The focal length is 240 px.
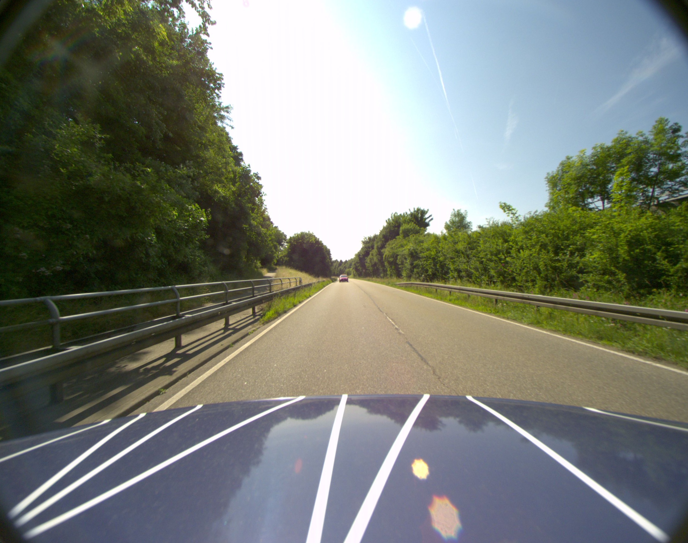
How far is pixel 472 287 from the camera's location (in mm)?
14606

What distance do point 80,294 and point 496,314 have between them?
13099 mm

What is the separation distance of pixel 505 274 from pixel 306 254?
144 ft

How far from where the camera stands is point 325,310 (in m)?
10.4

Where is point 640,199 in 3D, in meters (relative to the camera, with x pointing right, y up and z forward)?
(12.84, 3.26, 10.52)

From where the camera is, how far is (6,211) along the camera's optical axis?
4.43m

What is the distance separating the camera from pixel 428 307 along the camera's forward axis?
430 inches

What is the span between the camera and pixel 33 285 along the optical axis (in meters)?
5.50

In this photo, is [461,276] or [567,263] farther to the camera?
[461,276]

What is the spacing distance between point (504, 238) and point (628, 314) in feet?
27.3

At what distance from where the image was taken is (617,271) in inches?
294

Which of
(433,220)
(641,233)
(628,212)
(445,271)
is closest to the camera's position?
(641,233)

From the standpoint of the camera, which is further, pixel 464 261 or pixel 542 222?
pixel 464 261

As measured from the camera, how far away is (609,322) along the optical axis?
4906 millimetres

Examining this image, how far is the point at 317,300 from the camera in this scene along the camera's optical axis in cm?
1474

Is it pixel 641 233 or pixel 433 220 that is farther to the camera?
pixel 433 220

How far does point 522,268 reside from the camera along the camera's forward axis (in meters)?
11.2

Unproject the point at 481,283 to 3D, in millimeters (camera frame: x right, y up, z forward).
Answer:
(8098, -536, 14380)

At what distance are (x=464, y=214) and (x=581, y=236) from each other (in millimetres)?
19248

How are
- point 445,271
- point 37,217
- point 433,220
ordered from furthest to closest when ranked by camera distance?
point 433,220, point 445,271, point 37,217

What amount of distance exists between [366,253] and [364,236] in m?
8.70

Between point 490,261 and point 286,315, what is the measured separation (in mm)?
11862

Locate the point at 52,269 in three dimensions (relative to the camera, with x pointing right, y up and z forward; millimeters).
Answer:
(-6190, 98, 5105)
